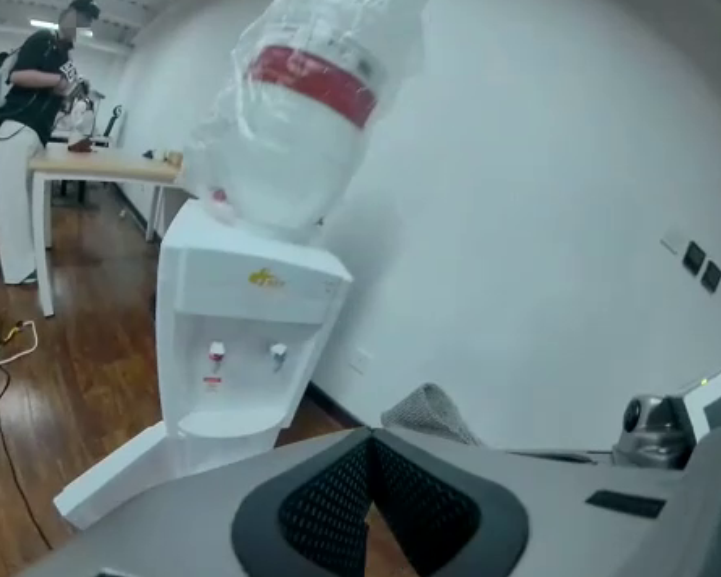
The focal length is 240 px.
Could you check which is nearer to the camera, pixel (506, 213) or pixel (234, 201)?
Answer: Should be pixel (234, 201).
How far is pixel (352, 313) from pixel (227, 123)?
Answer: Close to 81.9 centimetres.
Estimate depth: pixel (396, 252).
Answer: 90.1 centimetres, roughly.
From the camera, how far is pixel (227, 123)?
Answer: I'd estimate 28.4 centimetres.
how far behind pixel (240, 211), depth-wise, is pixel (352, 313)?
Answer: 65.6 centimetres.
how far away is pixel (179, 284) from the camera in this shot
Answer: Approximately 28.8 centimetres.
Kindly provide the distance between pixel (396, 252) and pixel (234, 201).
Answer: About 63.9 centimetres apart.
